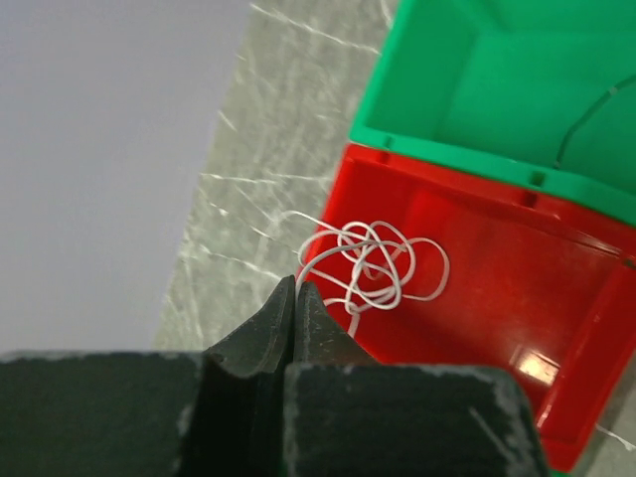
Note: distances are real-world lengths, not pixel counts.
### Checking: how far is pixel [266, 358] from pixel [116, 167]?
Approximately 501 mm

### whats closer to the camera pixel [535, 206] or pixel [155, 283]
Pixel [535, 206]

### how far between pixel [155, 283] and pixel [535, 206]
Approximately 536 mm

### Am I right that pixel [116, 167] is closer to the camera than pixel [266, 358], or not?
Nope

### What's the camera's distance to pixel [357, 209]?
Approximately 275 mm

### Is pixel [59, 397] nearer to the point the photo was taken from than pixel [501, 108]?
Yep

